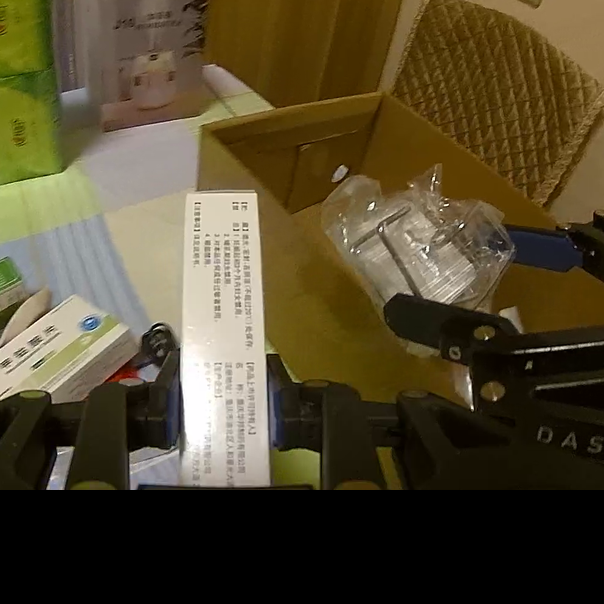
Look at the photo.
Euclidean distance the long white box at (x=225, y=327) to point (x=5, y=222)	0.385 m
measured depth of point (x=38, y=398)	0.081 m
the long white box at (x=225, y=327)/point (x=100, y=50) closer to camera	The long white box at (x=225, y=327)
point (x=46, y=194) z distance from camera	0.415 m
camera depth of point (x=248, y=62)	0.755 m
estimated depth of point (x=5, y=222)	0.378 m
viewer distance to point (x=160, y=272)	0.383 m
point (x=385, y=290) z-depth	0.165 m
